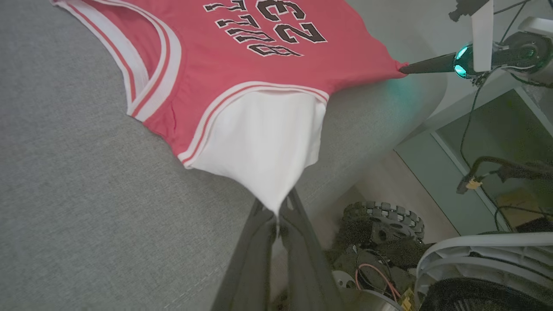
Q: Would the surface at (427, 84) be more than 1000 millimeters from the camera in this shot? Yes or no?
A: No.
Q: Would the surface at (362, 96) be more than 500 millimeters from the camera in this shot? Yes or no?
A: No.
Q: Would the surface at (116, 33) be more than 460 millimeters from the camera in this shot? Yes or no?
A: No.
Q: Would the surface at (396, 33) be more than 310 millimeters from the camera in this shot? Yes or no?
A: Yes.
Q: Would the surface at (177, 191) be more than 400 millimeters from the camera in this shot? Yes or no?
A: No.
Q: Would the surface at (293, 141) be more than 50 millimeters from the camera in this shot? Yes or no?
A: Yes.
Q: Estimate the camera's range to the surface at (138, 56). (in mm)
A: 198 millimeters.
